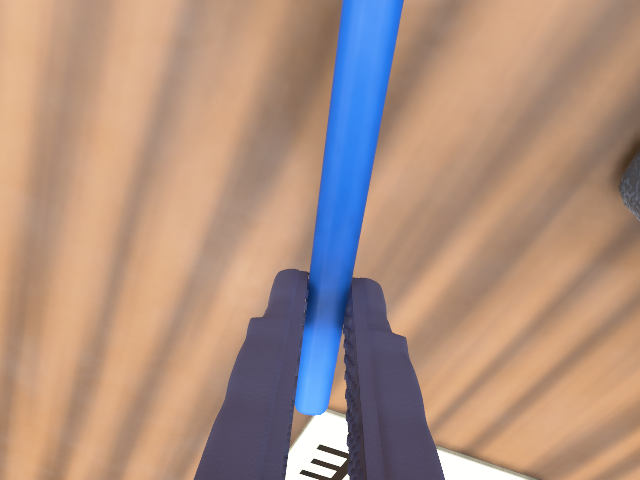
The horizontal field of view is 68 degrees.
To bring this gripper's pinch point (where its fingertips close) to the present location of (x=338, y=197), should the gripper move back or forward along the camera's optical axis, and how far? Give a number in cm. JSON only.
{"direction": "back", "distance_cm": 3.5}

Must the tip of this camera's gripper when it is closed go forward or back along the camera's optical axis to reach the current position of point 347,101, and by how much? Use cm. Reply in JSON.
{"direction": "back", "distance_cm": 5.0}

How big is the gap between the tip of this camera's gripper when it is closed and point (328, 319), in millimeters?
12

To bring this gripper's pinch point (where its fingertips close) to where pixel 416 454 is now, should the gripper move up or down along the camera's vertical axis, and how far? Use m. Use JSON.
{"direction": "down", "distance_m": 0.020}

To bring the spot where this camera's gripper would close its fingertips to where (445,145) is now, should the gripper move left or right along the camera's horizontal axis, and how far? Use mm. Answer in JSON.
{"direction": "right", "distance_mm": 60}

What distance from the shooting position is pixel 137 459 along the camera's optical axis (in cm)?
40.9

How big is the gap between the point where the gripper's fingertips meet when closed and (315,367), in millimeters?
27

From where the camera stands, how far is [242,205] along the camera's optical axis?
261mm

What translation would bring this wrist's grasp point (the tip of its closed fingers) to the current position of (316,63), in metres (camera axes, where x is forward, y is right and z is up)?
(0.049, -0.004, 0.100)

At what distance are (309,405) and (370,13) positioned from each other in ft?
0.455

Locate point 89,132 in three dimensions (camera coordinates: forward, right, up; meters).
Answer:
(0.243, -0.118, 0.055)

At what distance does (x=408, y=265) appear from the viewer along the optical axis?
275 millimetres

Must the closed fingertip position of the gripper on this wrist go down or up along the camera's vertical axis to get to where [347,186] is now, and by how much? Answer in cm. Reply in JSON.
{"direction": "up", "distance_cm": 3.4}

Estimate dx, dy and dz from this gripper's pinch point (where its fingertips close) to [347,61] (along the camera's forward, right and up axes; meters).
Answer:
(-0.055, 0.004, 0.062)

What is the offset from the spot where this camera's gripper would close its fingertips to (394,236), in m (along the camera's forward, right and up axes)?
(0.098, 0.039, 0.021)

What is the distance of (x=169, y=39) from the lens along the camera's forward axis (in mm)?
215

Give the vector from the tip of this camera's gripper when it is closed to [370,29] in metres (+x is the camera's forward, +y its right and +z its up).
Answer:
(-0.059, 0.009, 0.068)

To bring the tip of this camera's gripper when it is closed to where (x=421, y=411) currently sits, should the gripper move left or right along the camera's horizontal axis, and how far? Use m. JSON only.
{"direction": "right", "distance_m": 0.019}
